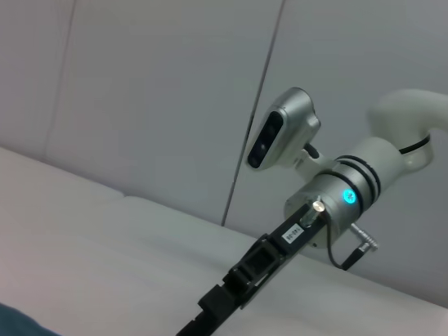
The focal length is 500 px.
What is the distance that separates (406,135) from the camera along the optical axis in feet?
1.826

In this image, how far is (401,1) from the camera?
784 mm

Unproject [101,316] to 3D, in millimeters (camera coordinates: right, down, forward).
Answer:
(-115, 140, 472)

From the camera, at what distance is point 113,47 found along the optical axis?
0.923 metres

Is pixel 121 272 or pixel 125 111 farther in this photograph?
pixel 125 111

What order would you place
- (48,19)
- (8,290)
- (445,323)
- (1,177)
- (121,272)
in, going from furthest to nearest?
(48,19)
(1,177)
(445,323)
(121,272)
(8,290)

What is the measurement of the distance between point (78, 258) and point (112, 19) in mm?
503

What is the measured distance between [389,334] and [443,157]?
0.315m

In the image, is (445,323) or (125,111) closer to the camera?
(445,323)

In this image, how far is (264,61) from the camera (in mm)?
847

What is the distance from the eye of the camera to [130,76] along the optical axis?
3.014ft

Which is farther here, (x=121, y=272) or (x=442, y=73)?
(x=442, y=73)

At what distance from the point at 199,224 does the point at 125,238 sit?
18.4 cm

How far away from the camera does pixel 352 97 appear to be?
32.06 inches

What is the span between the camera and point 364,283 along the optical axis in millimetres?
788

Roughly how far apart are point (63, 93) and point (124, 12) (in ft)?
0.638

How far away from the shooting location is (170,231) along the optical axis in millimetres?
778

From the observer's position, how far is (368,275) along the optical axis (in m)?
0.830

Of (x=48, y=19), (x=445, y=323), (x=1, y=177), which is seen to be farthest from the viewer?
(x=48, y=19)

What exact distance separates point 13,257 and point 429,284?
0.628m

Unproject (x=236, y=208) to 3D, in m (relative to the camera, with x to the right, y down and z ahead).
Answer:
(0.023, 0.071, 0.883)

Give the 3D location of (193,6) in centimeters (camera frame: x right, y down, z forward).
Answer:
(-5.3, -28.0, 87.2)

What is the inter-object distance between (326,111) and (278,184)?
14.8 cm
